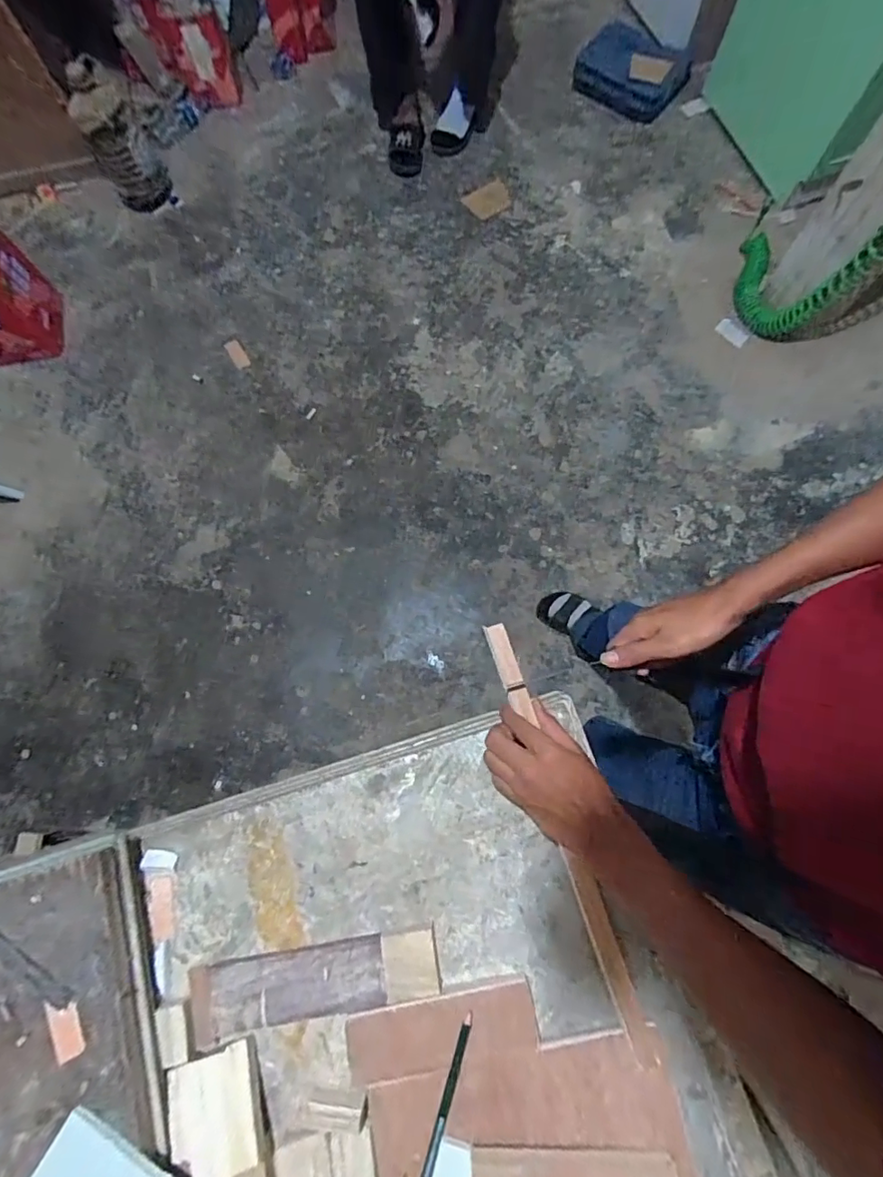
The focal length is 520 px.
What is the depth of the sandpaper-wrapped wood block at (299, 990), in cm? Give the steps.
Endpoints: (187, 1013), (437, 957)
Physical size: about 22.6 cm
Size in the image = sqrt((437 - 187)^2 + (1013 - 957)^2) = 256 px
Depth = focal length * physical size / size in the image = 520 * 22.6 / 256 = 45.9 cm
